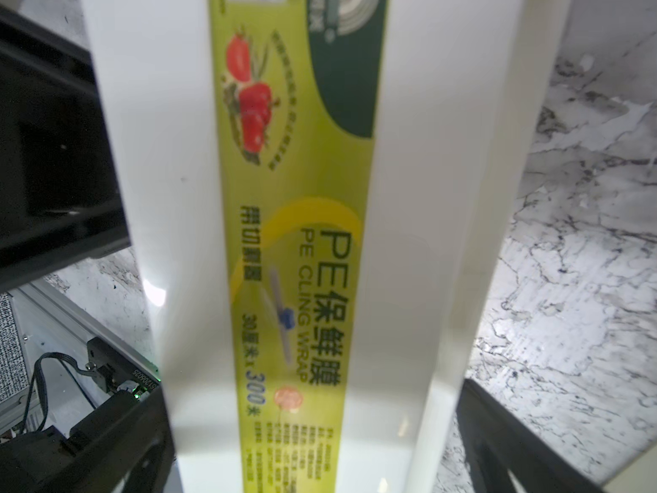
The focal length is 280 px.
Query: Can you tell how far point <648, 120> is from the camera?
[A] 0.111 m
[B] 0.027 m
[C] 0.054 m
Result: A
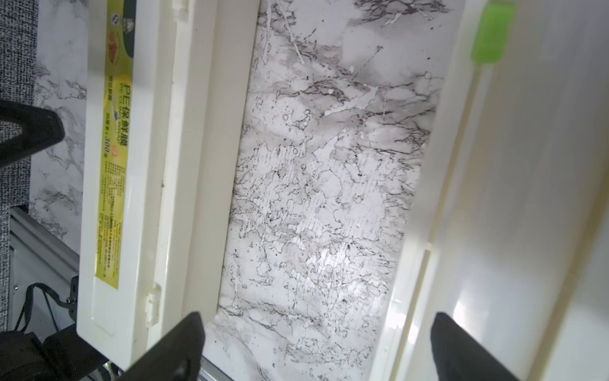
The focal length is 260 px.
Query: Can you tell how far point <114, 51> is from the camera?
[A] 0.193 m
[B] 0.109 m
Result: A
